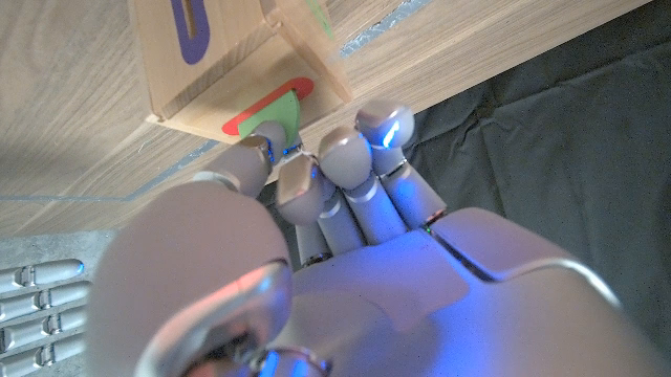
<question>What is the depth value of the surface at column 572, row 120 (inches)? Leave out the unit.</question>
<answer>15.2</answer>
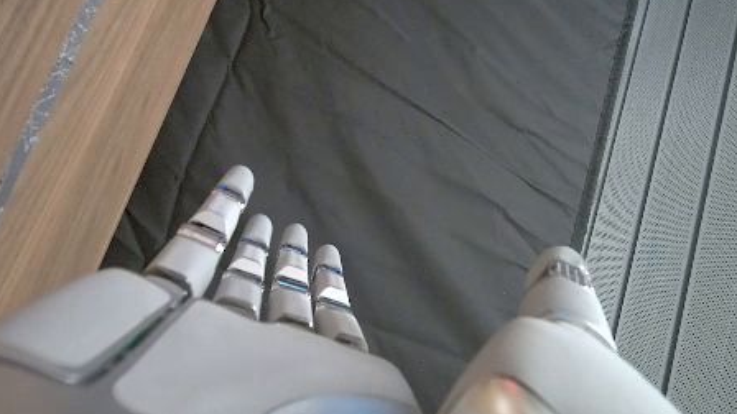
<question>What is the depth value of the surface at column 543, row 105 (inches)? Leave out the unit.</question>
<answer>33.3</answer>
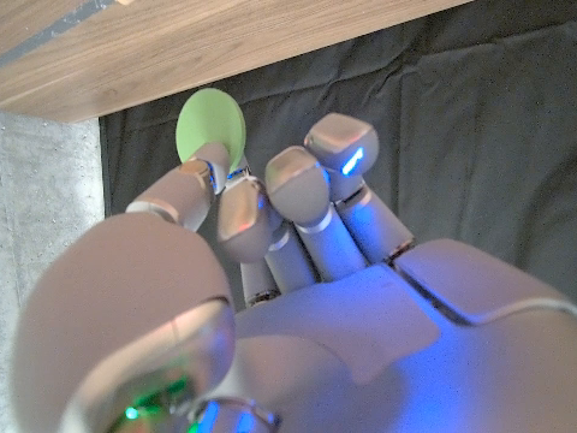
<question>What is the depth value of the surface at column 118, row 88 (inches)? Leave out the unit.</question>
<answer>21.3</answer>
